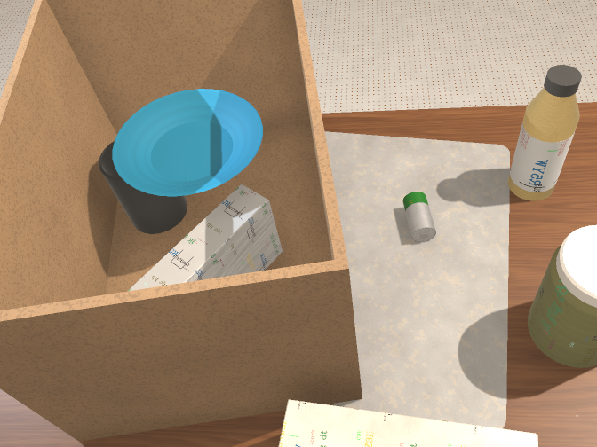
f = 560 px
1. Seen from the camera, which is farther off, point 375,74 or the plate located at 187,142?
Given point 375,74 and the plate located at 187,142, the farther one from the lens is point 375,74.
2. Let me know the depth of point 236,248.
The depth of point 236,248 is 537 mm.
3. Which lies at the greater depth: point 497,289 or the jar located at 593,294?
As for point 497,289 and the jar located at 593,294, the farther away is point 497,289.
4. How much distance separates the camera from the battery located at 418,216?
The z-distance from the camera to the battery located at 418,216 is 588 mm.
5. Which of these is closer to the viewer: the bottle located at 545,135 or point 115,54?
Between the bottle located at 545,135 and point 115,54, the one more in the foreground is the bottle located at 545,135.
